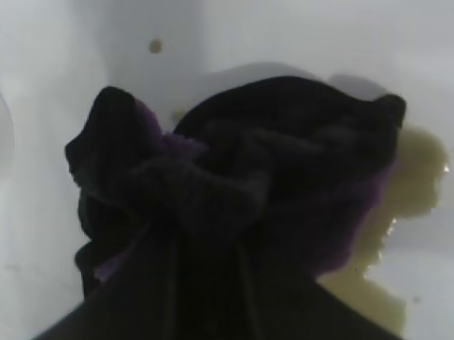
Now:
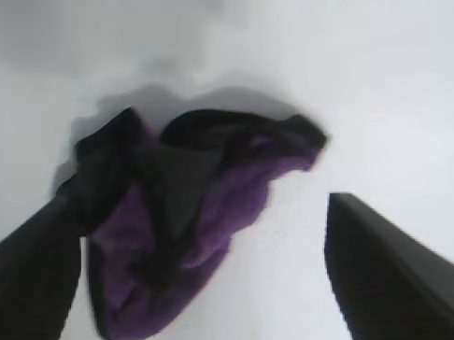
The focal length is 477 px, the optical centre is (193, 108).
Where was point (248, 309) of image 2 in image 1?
out of view
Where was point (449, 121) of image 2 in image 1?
out of view
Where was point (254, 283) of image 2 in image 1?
out of view
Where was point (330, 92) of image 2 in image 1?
out of view
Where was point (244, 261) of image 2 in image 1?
out of view
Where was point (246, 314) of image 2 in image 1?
out of view
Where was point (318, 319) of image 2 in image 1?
out of view
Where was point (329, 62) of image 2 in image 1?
out of view
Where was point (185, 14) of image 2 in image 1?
out of view
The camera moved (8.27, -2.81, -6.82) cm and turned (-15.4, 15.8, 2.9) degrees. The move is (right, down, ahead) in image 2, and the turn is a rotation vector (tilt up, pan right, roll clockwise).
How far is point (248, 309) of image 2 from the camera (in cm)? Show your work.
Match in image 1: out of view, so can't triangulate
Depth by eye: about 24.3 cm
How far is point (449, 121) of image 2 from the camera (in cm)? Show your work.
Match in image 1: out of view, so can't triangulate
Depth by eye: about 21.3 cm
